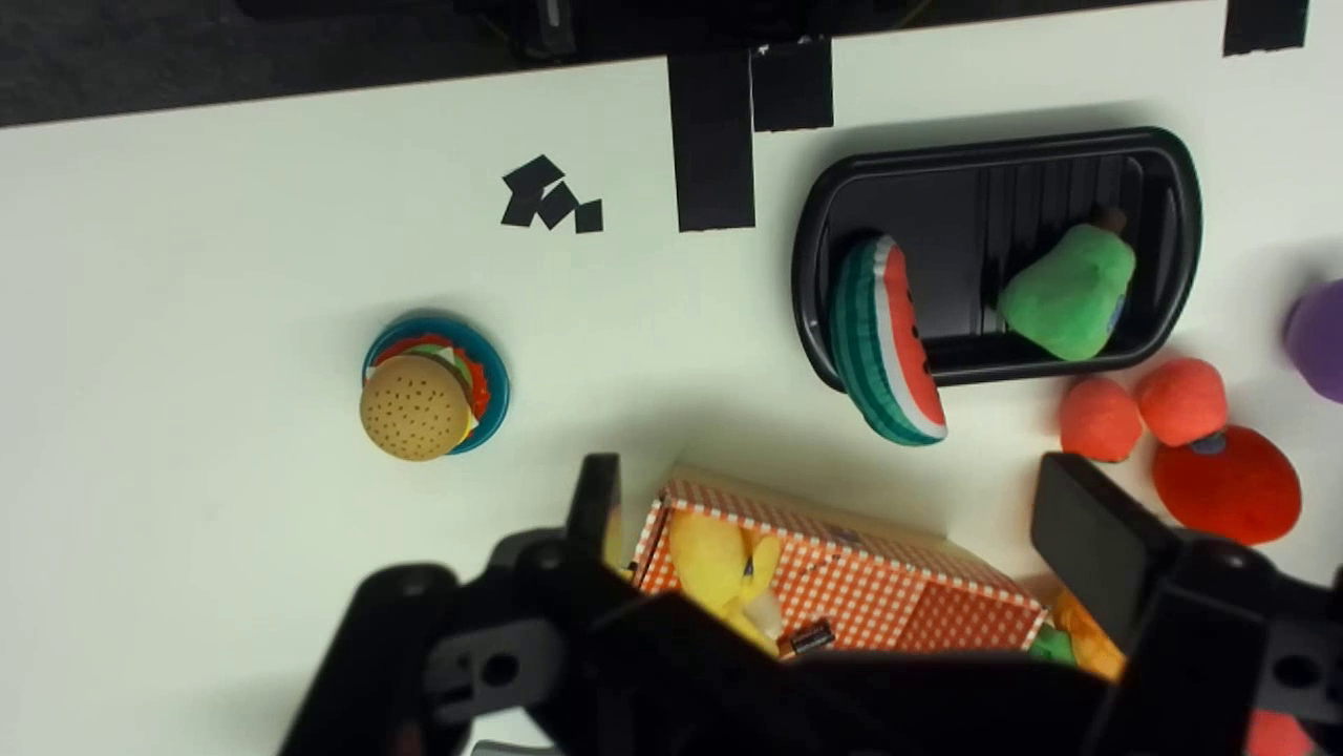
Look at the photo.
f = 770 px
the yellow plush @ column 708, row 558–the green pear-like plush @ column 1070, row 293 distance - 280 millimeters
the watermelon plush @ column 890, row 341 measured width - 52 millimeters
depth reading for the tray @ column 922, row 200 - 495 millimeters
